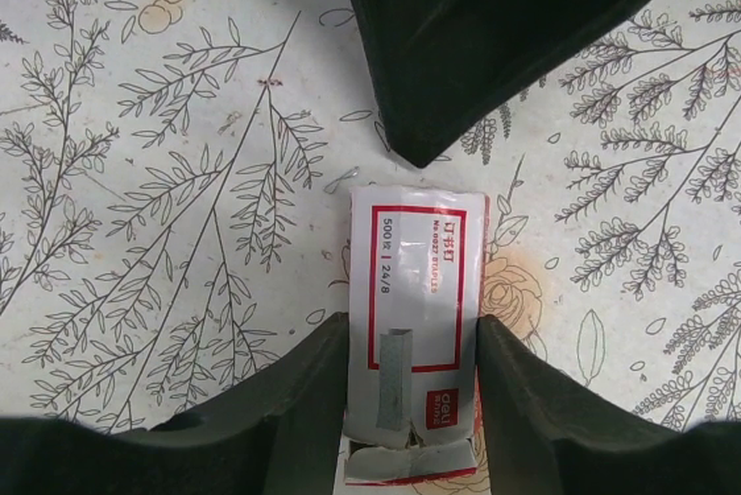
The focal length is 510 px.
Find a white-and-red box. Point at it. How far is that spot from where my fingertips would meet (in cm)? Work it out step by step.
Where the fingertips would meet: at (411, 324), depth ≈ 14.9 cm
White-and-red box: at (417, 239), depth ≈ 13.3 cm
Ahead = object depth - fingertip depth = 13.3 - 14.9 = -1.6 cm
Right of the fingertips ≈ 0.2 cm
Down from the fingertips ≈ -2.4 cm
Distance = √(ahead² + right² + down²) = √((-1.6)² + 0.2² + (-2.4)²) = 2.9 cm
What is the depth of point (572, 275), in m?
0.154
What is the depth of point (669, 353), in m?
0.154
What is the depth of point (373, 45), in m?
0.115
